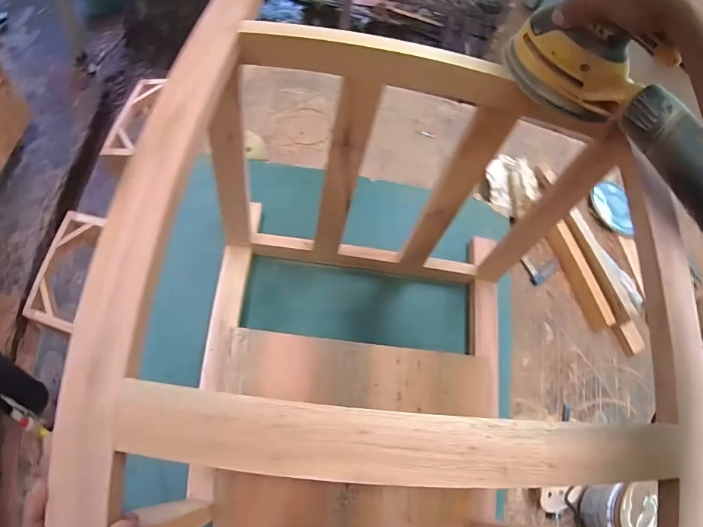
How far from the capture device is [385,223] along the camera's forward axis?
0.84 meters

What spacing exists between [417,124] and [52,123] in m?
1.90

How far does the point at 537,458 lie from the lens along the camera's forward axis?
243 mm

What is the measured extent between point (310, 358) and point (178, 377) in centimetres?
21.4

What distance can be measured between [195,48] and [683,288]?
1.467 feet

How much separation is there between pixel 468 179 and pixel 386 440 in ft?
1.16

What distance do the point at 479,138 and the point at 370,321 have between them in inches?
14.60

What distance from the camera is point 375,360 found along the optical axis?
2.057 ft

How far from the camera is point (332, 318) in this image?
725 millimetres

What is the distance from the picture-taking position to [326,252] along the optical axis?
2.354 ft

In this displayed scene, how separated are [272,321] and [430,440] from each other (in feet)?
1.66

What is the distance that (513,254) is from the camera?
67.2 centimetres

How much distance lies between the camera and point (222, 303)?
67.8cm

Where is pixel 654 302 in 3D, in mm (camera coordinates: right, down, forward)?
(247, 26, 322)

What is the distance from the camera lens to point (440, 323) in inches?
29.45

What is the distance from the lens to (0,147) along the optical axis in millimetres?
1575

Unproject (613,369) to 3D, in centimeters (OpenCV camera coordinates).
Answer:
(51.9, 20.0, 80.4)

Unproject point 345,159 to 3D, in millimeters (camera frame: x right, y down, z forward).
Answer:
(-7, -117, 515)
